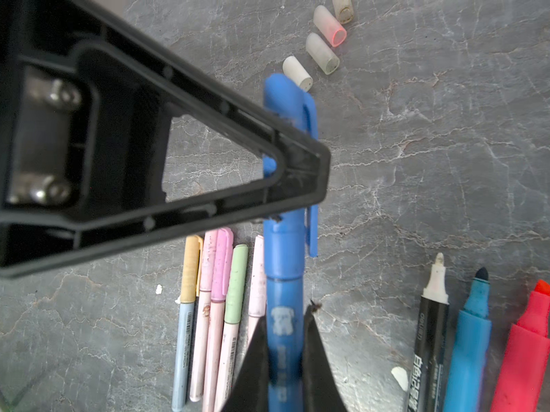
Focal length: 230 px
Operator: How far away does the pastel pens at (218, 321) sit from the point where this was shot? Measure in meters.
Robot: 0.197 m
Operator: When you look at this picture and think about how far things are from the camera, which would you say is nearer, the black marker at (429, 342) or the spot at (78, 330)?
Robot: the black marker at (429, 342)
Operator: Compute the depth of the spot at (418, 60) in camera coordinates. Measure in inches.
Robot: 6.9 in
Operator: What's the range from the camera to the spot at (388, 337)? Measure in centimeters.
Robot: 15.4 cm
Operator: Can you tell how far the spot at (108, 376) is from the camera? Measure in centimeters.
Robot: 24.9 cm
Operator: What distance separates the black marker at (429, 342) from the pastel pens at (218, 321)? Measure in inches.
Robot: 5.9 in
